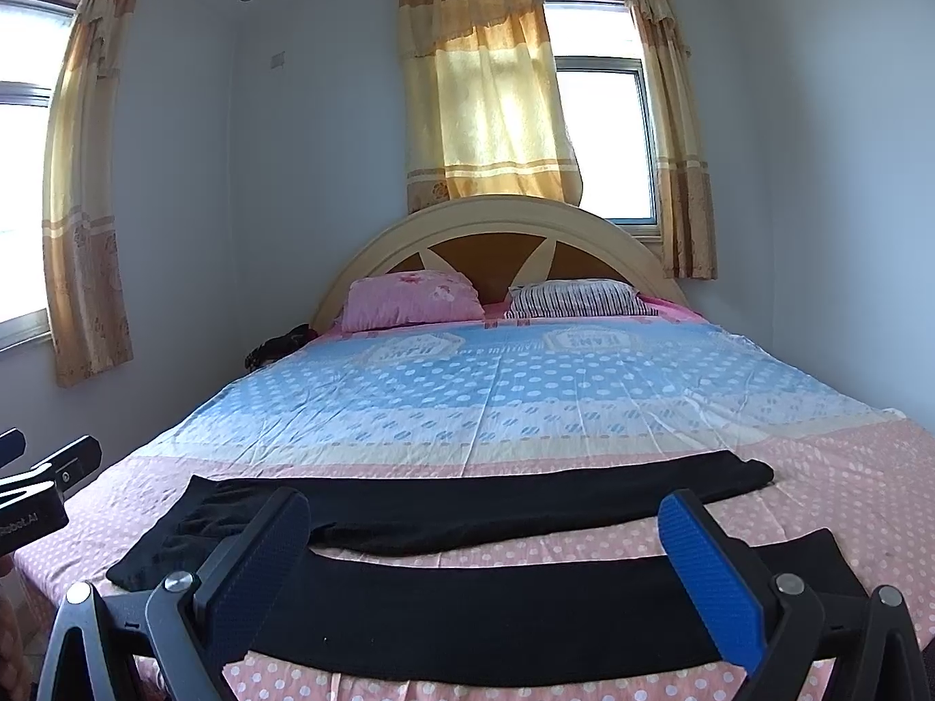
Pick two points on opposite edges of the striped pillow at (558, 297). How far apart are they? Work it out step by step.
Actual size ≈ 52.9 cm
Edge pixels: (511, 299), (637, 296)
Size in pixels = sqrt((637 - 511)^2 + (299 - 296)^2) = 126 px
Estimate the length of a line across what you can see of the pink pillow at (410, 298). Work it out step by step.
Actual size ≈ 55.3 cm
Edge pixels: (345, 305), (477, 292)
Size in pixels = sqrt((477 - 345)^2 + (305 - 292)^2) = 133 px
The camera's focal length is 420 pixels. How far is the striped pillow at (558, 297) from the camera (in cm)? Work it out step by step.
Distance from the camera = focal length * actual size / size in pixels = 420 * 52.9 / 126 = 176.3 cm
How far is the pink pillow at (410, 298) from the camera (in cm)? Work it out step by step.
Distance from the camera = focal length * actual size / size in pixels = 420 * 55.3 / 133 = 174.6 cm
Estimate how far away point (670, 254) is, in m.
1.847
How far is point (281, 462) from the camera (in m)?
0.649
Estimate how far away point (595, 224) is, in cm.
187.0
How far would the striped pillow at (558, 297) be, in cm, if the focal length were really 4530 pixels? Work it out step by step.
Distance from the camera = focal length * actual size / size in pixels = 4530 * 52.9 / 126 = 1901.9 cm
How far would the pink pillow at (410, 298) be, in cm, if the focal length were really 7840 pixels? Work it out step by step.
Distance from the camera = focal length * actual size / size in pixels = 7840 * 55.3 / 133 = 3259.8 cm
